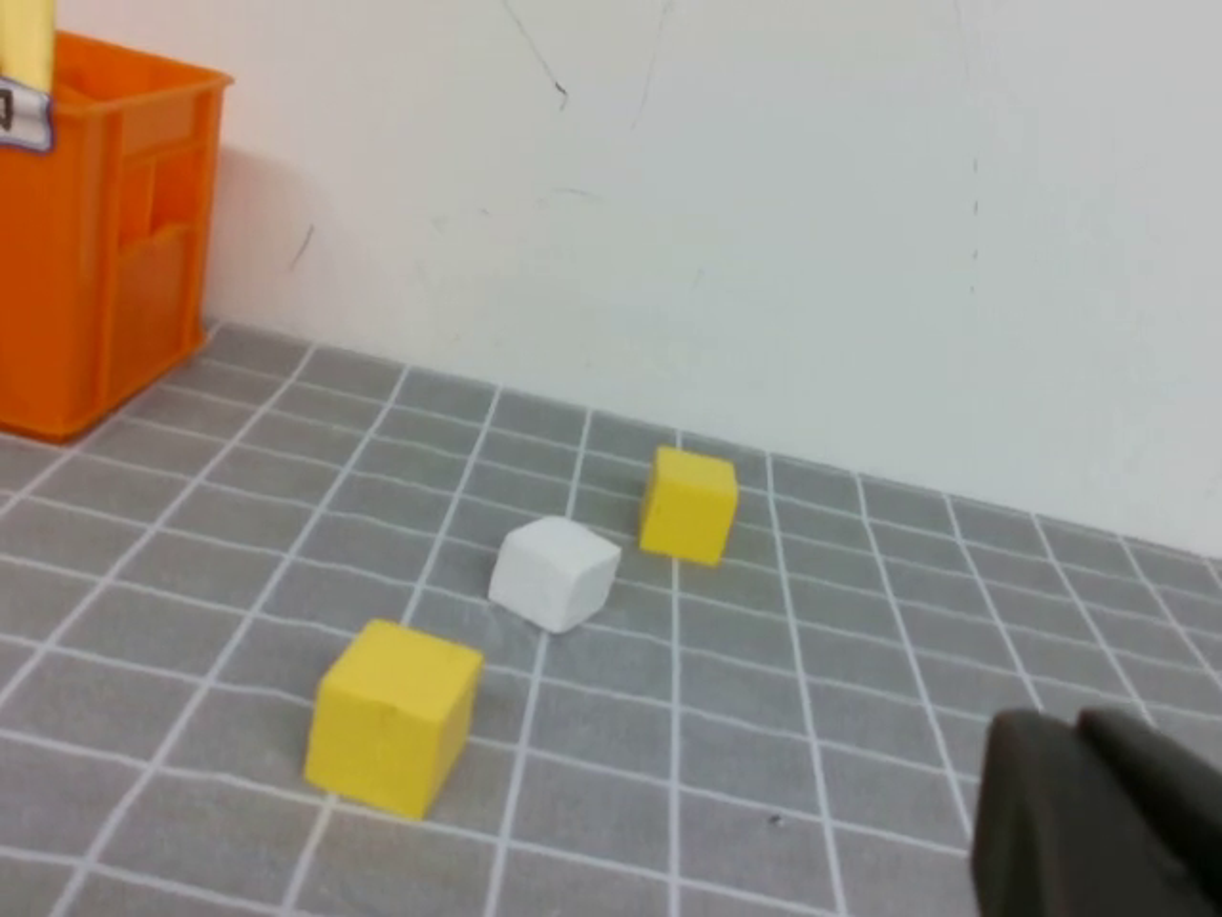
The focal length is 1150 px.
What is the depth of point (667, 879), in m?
0.32
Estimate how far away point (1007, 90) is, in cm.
54.0
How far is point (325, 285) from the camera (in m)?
0.60
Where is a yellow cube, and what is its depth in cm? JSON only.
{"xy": [396, 698], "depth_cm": 30.7}
